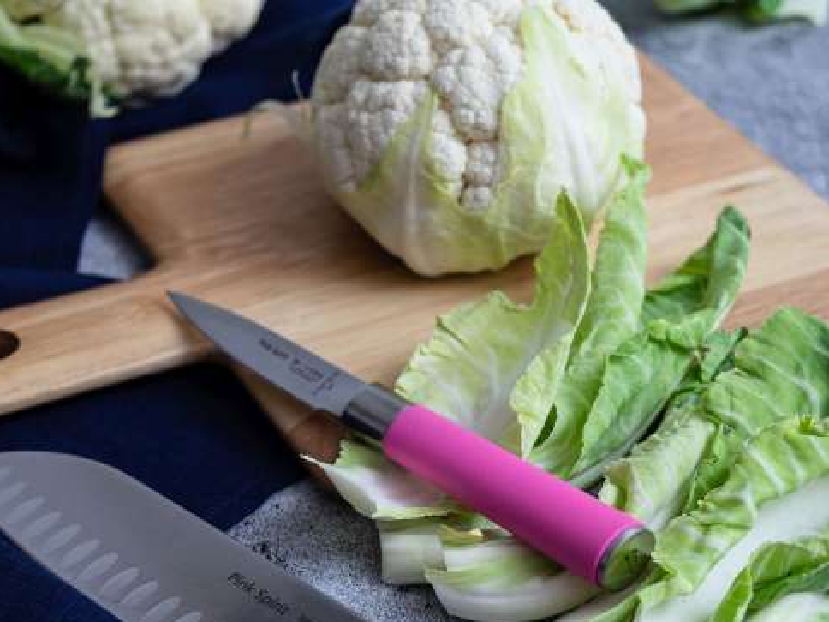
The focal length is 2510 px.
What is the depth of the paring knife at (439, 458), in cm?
82.9
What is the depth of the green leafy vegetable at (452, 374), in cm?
88.3
